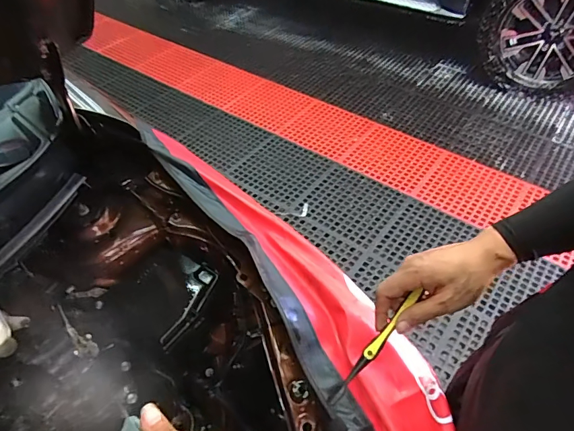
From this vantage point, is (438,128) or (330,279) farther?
(438,128)

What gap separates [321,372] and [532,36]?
2069 millimetres

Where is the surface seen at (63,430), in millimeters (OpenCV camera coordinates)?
(-361, 348, 659)

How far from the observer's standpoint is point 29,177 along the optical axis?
62.7 centimetres

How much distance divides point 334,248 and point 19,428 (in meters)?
1.18

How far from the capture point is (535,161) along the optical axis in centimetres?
186.1

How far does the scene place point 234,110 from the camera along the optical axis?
2.23m

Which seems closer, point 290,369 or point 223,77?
point 290,369

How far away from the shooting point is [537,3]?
5.928 ft

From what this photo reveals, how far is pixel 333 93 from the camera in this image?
2.26m

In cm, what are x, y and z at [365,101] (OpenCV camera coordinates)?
(42.8, -62.2, 221.7)

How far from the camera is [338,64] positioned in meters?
2.42

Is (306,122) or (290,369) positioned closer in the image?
(290,369)

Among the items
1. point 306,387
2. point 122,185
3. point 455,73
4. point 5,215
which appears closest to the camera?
point 306,387

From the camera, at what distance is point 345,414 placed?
503 millimetres

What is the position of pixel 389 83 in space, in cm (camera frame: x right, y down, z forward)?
(57.3, -74.4, 228.6)

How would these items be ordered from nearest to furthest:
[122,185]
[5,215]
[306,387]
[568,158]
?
[306,387] < [5,215] < [122,185] < [568,158]

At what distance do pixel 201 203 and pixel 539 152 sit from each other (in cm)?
184.5

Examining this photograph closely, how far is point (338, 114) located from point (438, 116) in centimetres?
51.3

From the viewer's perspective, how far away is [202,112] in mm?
2249

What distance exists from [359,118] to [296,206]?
0.69 m

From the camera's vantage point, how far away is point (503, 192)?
5.757 ft

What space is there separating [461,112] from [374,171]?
0.64 m
